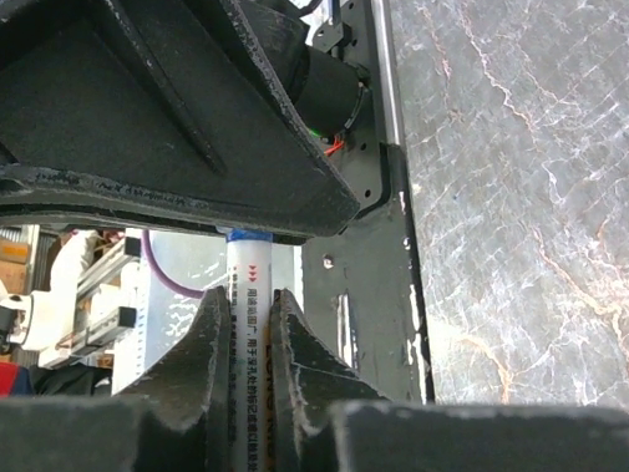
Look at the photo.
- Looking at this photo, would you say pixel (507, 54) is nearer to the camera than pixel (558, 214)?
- no
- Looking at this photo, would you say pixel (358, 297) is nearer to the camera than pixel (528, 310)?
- no
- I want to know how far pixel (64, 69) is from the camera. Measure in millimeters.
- about 104 mm
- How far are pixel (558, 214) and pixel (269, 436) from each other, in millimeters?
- about 236 mm
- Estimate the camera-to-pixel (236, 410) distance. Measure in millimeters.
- about 115 mm
